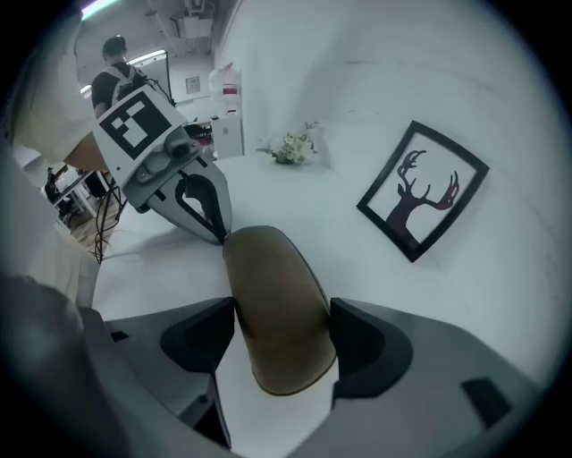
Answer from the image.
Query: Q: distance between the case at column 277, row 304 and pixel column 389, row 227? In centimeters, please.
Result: 24.0 cm
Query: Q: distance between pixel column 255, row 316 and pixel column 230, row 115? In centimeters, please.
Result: 167.8 cm
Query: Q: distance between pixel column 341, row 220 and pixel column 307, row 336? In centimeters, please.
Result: 20.9 cm
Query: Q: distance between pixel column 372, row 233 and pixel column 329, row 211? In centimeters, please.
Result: 9.0 cm
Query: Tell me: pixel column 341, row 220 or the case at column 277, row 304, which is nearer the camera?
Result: The case at column 277, row 304
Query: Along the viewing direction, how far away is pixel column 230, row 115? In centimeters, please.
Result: 107.5 cm
